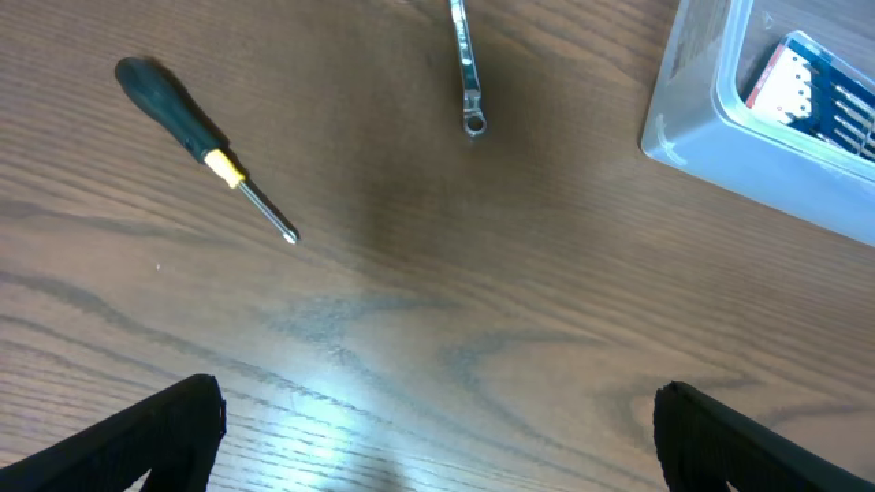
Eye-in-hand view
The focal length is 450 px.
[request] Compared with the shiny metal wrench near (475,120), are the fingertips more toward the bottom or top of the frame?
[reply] bottom
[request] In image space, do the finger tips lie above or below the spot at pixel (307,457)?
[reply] above
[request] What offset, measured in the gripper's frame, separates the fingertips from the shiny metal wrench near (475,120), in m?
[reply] 0.024 metres to the right, 0.016 metres up and 0.235 metres forward
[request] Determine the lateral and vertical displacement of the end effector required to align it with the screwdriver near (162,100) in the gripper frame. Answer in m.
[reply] 0.166 metres to the left and 0.035 metres up
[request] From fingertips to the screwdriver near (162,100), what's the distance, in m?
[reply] approximately 0.265 metres
